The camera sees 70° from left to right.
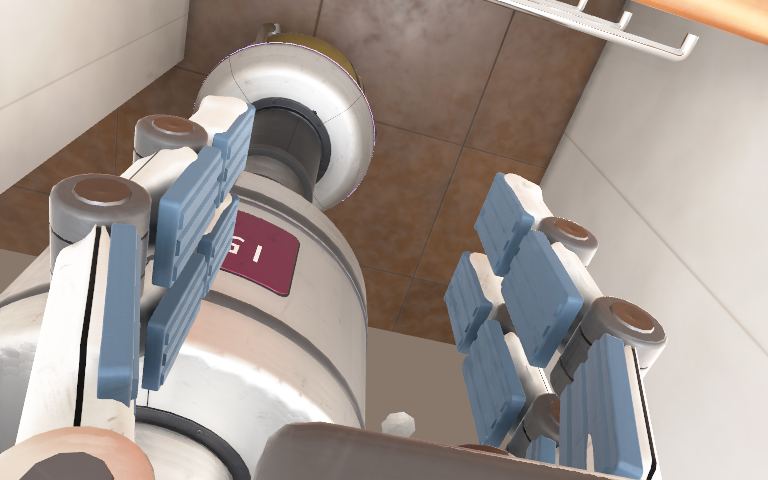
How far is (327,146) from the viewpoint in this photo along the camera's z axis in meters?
1.047

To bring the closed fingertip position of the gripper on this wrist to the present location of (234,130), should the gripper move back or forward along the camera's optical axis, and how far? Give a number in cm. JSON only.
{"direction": "back", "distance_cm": 2.1}

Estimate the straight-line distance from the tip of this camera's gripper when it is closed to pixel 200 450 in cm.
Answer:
28.0

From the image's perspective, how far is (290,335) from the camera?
38.9 cm

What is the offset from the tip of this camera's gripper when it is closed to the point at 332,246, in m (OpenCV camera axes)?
(-0.044, 0.007, 0.388)

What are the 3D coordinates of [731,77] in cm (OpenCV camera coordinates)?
(57.5, -26.9, 90.0)

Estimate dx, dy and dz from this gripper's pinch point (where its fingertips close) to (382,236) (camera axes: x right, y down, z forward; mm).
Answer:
(3, -10, 1471)

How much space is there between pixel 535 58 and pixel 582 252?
1.364 meters

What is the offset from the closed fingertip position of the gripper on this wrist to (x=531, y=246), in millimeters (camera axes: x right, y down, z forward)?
(41, 2, -23)

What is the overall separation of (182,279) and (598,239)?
1174mm

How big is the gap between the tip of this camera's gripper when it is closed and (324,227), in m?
0.407

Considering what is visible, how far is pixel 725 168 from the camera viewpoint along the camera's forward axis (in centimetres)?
86.6

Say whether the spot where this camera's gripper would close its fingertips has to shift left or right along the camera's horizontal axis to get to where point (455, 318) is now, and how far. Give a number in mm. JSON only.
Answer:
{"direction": "right", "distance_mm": 29}

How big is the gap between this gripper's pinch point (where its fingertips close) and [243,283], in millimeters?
271

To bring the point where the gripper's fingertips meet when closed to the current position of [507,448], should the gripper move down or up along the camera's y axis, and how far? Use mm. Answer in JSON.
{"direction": "down", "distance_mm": 48}

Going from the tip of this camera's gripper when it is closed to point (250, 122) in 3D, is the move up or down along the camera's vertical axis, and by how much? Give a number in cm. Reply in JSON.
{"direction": "up", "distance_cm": 3.1}

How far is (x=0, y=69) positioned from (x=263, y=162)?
331 millimetres

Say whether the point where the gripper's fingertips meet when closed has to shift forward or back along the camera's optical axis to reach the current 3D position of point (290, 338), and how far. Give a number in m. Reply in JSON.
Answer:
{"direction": "forward", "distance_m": 0.238}

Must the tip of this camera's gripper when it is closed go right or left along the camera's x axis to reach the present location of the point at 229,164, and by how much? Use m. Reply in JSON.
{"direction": "left", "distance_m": 0.030}

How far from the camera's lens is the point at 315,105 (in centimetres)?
101.6
